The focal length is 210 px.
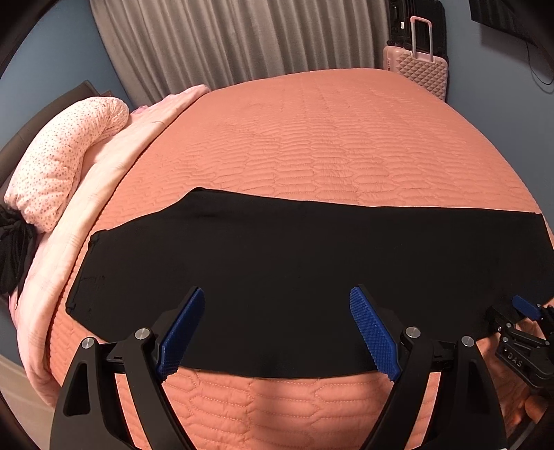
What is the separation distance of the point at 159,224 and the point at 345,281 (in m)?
0.304

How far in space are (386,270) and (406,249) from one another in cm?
4.0

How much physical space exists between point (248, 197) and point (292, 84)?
2.373ft

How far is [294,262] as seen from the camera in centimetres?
24.4

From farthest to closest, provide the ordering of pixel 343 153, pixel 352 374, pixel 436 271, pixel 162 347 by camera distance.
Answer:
pixel 343 153 > pixel 436 271 > pixel 352 374 > pixel 162 347

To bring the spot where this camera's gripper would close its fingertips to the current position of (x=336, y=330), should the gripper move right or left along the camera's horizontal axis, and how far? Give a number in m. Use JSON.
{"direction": "right", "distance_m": 0.055}

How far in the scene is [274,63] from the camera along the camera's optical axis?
3.911 feet

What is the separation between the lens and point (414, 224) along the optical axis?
0.790ft

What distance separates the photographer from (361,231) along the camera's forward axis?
25.1cm

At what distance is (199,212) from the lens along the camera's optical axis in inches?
12.71

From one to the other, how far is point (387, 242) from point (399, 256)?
0.023m

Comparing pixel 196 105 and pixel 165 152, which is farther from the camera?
pixel 196 105

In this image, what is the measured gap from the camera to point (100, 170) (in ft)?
1.768

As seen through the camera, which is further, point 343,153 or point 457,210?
point 343,153

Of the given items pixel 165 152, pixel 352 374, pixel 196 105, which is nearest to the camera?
pixel 352 374

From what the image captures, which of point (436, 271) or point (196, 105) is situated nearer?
point (436, 271)

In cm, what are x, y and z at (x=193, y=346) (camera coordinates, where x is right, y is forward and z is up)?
(-9.4, 20.2, -12.2)

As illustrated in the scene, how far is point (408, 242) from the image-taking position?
0.229 m

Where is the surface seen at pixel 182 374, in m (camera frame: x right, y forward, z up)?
(-0.109, 0.191, -0.158)

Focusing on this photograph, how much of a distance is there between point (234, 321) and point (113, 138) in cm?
106.9

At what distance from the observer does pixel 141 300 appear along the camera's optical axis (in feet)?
0.799

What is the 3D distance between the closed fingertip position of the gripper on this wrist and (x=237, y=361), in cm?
11.6

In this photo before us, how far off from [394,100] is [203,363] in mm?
788

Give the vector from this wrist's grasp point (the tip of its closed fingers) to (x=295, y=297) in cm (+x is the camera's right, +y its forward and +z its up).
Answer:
(1.7, 8.9, -3.1)

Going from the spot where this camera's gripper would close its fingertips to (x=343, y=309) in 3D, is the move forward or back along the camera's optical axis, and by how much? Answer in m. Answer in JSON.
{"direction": "forward", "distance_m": 0.071}

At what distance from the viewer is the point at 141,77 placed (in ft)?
4.002

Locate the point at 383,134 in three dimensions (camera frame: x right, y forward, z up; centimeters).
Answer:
(22.6, 39.3, 21.6)
